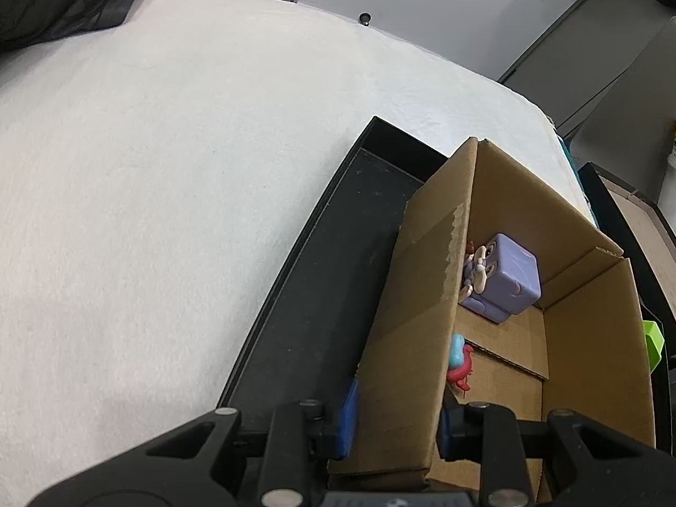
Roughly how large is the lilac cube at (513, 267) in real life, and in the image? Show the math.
Physical size ≈ 4.9 cm
Endpoints: (506, 311), (517, 243)
Apparent size = √((517 - 506)² + (311 - 243)²) = 69 px
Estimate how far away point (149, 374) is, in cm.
16.1
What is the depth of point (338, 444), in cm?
10.0
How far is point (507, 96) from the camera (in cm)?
51.9
